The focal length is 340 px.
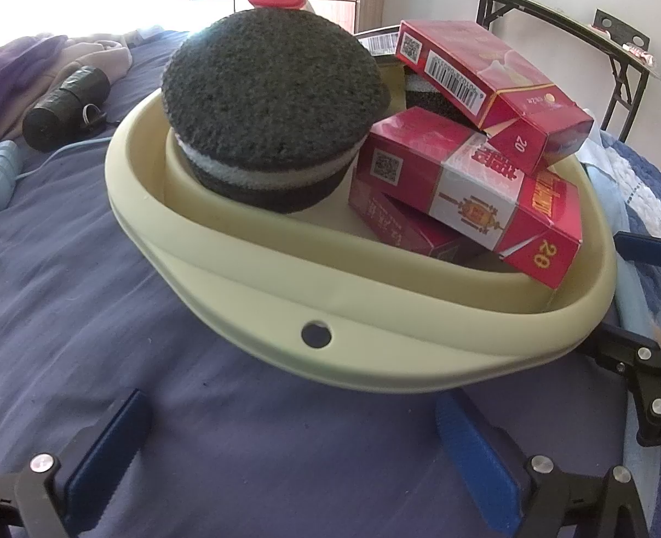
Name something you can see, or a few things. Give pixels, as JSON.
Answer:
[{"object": "bundled clothing", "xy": [0, 82]}]

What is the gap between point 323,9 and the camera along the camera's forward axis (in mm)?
1084

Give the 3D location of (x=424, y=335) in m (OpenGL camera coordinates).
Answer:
(0.020, -0.014, -0.068)

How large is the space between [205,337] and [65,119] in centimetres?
23.2

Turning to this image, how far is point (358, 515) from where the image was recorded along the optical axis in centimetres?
8.9

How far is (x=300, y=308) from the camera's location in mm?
69

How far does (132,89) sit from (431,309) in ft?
1.178

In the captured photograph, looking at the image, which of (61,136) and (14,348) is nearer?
(14,348)

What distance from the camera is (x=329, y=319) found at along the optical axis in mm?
68

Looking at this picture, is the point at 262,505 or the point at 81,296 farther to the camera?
the point at 81,296

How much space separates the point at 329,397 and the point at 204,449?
0.049 meters

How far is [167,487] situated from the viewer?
8.6cm

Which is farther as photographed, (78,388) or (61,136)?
(61,136)

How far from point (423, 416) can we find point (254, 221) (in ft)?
0.303

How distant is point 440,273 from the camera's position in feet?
0.310

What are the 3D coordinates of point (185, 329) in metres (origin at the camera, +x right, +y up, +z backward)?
(-0.059, -0.024, -0.126)

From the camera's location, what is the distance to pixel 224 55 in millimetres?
74

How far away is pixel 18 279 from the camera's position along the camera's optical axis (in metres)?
0.129
